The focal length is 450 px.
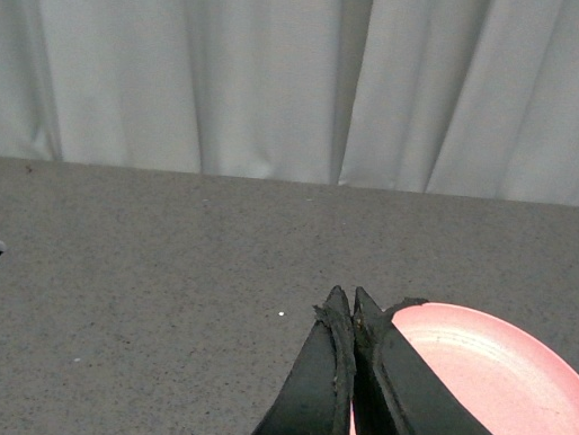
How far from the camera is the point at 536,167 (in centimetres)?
61.7

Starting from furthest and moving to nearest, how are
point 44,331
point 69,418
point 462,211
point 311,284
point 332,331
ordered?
point 462,211
point 311,284
point 44,331
point 69,418
point 332,331

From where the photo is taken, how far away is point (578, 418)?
356 millimetres

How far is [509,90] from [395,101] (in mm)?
138

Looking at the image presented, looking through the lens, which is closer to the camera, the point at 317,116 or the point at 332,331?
the point at 332,331

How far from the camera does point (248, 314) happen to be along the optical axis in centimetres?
44.7

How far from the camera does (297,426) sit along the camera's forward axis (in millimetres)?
62

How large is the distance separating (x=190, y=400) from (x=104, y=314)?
5.30 inches

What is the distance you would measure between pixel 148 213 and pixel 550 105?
53.3cm

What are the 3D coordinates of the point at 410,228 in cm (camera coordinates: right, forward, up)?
(15.8, 58.3, -1.4)

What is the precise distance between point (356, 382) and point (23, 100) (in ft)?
2.282

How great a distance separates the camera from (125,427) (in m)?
0.347

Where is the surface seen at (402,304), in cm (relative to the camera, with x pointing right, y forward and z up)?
(11.7, 46.1, -9.0)

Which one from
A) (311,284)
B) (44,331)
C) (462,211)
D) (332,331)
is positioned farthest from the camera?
(462,211)

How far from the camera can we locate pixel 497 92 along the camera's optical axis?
54.8 centimetres

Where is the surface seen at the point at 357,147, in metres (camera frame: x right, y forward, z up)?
(0.094, 0.616, 0.096)

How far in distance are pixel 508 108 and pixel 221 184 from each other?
39.4 centimetres

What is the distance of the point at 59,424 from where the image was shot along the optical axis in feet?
1.144

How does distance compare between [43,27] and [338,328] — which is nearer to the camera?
[338,328]

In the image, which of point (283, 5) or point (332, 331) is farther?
point (283, 5)

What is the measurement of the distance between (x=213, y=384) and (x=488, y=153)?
18.13 inches

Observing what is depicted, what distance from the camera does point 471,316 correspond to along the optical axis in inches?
16.64

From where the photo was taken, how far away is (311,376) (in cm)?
7.1
